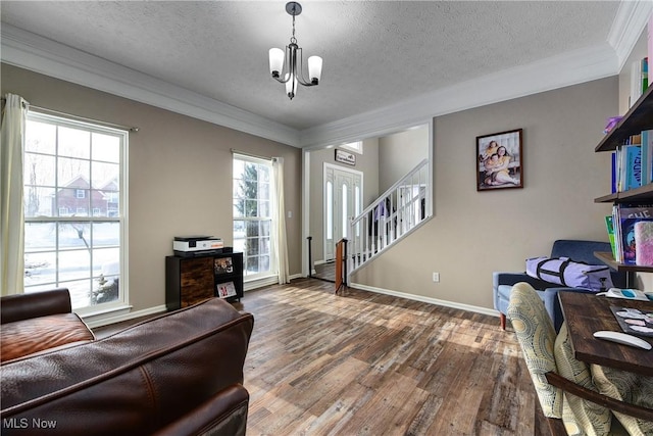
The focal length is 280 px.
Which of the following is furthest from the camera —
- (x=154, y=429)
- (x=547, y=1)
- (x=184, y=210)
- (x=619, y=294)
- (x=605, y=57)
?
(x=184, y=210)

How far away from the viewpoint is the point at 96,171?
3002 mm

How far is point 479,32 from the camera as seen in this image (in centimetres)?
244

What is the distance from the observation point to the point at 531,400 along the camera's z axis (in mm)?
1749

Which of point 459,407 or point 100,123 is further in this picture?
point 100,123

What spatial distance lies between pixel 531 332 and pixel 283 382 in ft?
5.18

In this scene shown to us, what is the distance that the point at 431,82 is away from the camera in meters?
3.35

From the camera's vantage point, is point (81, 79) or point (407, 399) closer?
point (407, 399)

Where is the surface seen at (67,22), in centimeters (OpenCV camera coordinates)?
(-216, -163, 234)

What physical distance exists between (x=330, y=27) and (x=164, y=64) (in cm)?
185

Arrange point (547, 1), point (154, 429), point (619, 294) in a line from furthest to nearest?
point (547, 1)
point (619, 294)
point (154, 429)

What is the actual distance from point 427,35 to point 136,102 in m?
3.19

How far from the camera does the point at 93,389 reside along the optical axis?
0.50m

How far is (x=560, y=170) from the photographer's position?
291 centimetres

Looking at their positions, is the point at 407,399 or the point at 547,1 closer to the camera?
the point at 407,399

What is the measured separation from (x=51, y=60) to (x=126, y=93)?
609 mm

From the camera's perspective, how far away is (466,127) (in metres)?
3.46

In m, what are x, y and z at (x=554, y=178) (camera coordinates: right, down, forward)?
(2.39, -0.42, 2.94)

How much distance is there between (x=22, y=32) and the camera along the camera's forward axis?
2449 millimetres

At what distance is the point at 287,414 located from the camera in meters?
1.65

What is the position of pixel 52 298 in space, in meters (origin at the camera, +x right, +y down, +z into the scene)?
(-1.88, 0.55, 1.93)

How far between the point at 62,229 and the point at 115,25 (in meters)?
1.98

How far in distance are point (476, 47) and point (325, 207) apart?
4.35 m
